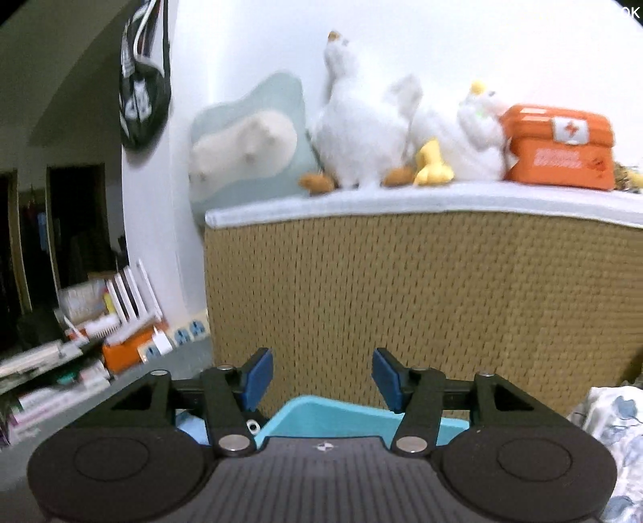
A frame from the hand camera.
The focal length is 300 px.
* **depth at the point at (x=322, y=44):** 19.2 inches
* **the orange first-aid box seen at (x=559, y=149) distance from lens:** 11.6 inches
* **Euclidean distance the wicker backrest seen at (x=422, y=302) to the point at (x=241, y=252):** 12.2 inches
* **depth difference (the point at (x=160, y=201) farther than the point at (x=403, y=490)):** 22.2 inches
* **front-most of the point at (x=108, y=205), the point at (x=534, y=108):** the point at (x=534, y=108)
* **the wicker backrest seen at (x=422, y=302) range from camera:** 15.7 inches
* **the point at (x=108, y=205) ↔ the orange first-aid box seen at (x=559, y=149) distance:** 163.0 inches
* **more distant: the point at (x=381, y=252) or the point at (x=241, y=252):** the point at (x=241, y=252)
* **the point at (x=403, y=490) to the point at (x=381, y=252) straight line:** 15.0 inches
